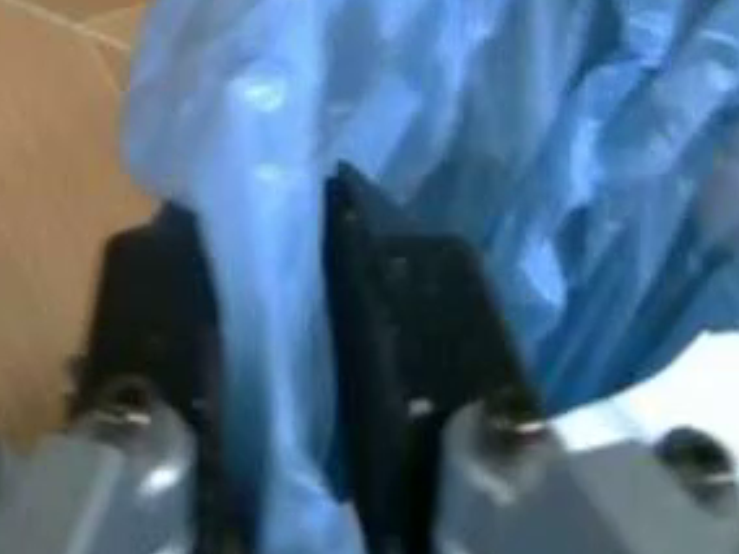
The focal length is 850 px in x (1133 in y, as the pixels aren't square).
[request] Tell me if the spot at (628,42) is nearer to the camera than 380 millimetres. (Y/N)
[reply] Y.
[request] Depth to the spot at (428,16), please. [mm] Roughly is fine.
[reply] 169 millimetres.
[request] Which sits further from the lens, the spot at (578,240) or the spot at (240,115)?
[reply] The spot at (578,240).
